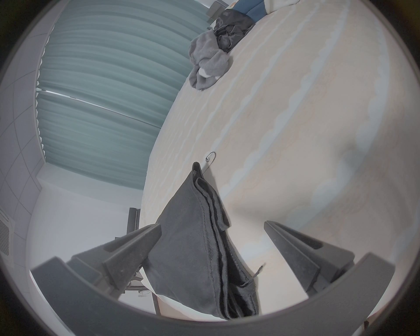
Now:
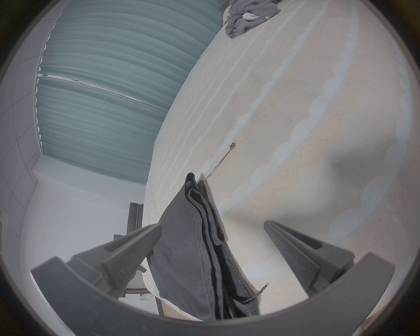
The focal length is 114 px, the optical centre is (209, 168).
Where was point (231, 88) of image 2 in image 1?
[174, 173]
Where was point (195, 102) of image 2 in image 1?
[165, 154]
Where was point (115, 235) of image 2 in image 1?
[115, 238]
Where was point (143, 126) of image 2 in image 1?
[138, 139]
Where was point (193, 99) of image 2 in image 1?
[166, 148]
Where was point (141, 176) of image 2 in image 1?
[138, 182]
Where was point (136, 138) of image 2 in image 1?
[132, 150]
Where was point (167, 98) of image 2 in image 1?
[159, 115]
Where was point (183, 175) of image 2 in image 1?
[156, 216]
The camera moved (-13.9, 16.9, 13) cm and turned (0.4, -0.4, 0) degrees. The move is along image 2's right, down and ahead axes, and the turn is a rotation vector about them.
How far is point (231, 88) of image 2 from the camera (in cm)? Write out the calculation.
Match in image 1: (174, 173)
Lens distortion: too large to triangulate
Depth by eye ≈ 18.7 cm
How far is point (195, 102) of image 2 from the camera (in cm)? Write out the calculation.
Match in image 1: (165, 154)
Lens distortion: too large to triangulate
Depth by eye ≈ 35.3 cm
